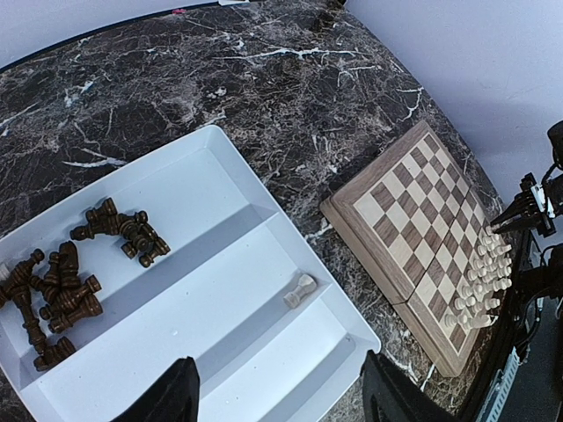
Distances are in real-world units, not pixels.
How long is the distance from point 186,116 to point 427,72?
23.00 inches

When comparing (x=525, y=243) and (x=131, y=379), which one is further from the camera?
(x=525, y=243)

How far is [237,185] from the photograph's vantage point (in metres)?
0.293

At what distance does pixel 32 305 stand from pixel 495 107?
32.36 inches

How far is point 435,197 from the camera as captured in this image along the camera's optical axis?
1.273 feet

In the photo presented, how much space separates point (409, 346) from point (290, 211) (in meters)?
0.216

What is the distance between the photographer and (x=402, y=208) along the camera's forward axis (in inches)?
13.74

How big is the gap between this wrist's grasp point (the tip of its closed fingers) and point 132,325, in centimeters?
17.3

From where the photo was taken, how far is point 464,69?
0.529m

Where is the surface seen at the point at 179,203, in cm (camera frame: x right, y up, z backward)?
(-8.7, 0.8, -26.6)

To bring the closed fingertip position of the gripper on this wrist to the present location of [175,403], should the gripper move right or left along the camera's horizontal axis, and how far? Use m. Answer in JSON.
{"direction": "left", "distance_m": 0.028}

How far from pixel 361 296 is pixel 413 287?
6.5 centimetres

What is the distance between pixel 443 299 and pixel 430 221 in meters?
0.103

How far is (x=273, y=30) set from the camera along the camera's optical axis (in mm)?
428

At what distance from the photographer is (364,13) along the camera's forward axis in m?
0.625

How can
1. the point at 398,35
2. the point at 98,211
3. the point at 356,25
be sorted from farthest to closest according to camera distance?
the point at 398,35, the point at 356,25, the point at 98,211

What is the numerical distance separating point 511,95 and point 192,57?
24.87 inches

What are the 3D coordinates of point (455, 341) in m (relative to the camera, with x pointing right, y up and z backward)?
(0.230, -0.164, -0.312)

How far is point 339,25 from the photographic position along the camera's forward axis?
525 millimetres

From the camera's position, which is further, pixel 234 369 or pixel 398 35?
pixel 398 35

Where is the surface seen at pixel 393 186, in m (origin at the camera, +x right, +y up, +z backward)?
(0.149, 0.031, -0.357)

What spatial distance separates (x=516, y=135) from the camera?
1.667 feet

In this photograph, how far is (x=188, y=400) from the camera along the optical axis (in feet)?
0.223

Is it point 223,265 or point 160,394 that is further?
point 223,265

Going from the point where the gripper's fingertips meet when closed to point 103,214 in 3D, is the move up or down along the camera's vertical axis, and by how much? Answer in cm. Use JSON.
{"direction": "up", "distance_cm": 5.2}

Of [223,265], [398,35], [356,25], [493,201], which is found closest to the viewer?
[223,265]

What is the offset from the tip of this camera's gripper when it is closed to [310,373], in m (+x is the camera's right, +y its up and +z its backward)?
(0.032, -0.097, -0.162)
